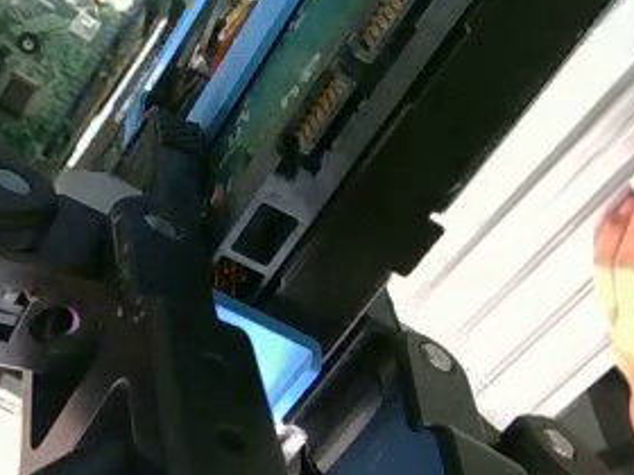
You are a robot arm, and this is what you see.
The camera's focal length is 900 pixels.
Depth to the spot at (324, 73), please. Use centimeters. It's about 12.0 centimeters away.
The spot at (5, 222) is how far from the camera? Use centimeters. It's roughly 10.0 centimeters from the lens.
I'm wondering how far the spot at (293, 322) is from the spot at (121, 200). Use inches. It comes to 1.2 inches.
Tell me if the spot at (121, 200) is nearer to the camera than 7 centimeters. no
